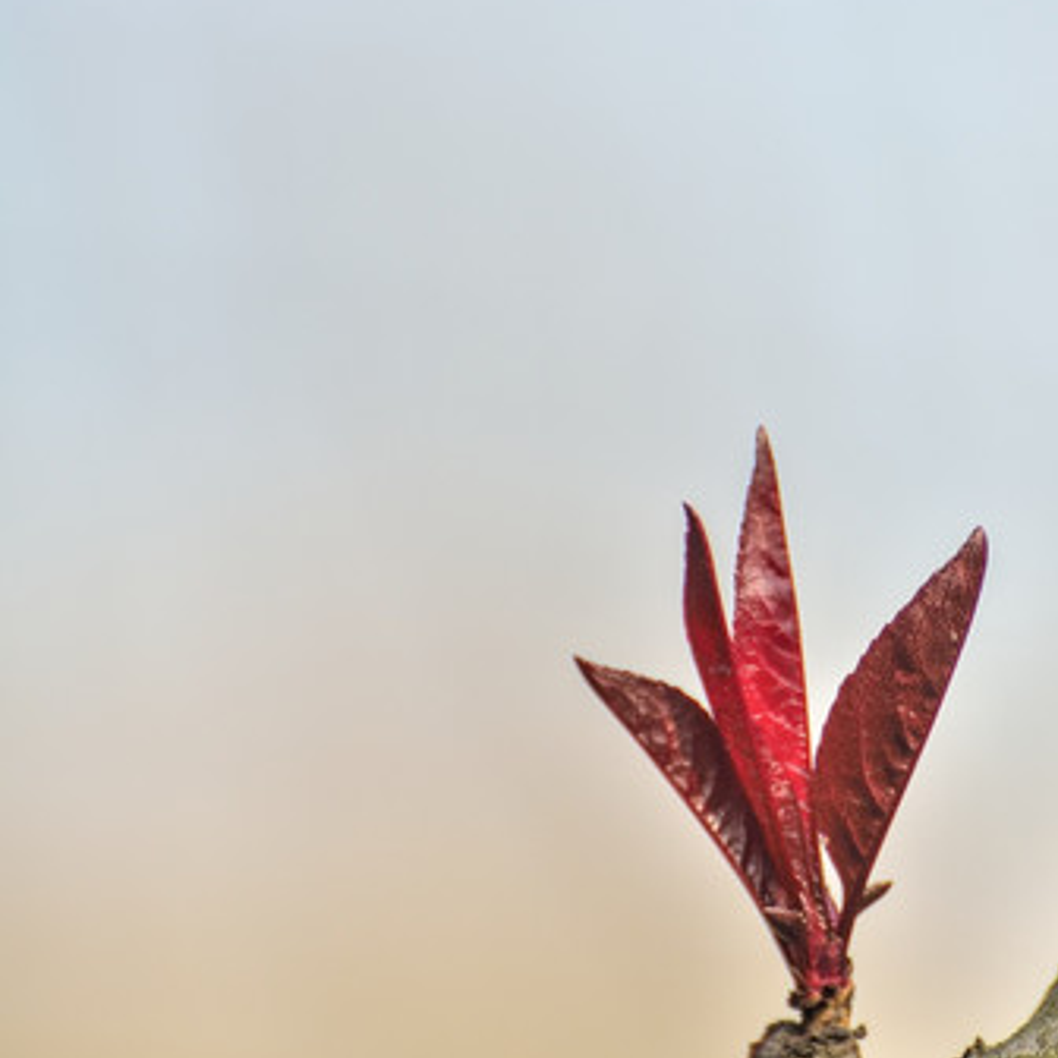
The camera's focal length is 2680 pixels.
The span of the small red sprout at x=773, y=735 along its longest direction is 4.3cm.
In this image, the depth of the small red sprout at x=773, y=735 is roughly 19.9cm.
